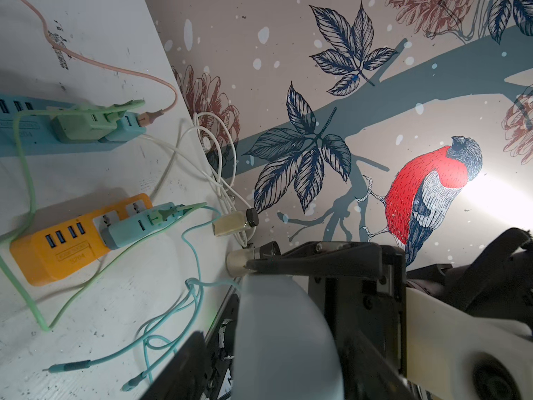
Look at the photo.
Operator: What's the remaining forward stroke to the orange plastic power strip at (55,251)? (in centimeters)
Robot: Estimated 13 cm.
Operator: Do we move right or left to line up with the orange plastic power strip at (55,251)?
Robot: Pretty sure it's left.
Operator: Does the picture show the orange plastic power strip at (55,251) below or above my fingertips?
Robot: In the picture, the orange plastic power strip at (55,251) is above the fingertips.
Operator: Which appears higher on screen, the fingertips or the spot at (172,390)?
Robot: The fingertips are higher in the frame.
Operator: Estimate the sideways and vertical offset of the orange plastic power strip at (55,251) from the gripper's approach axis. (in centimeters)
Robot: Shift 22 cm left and 6 cm down.
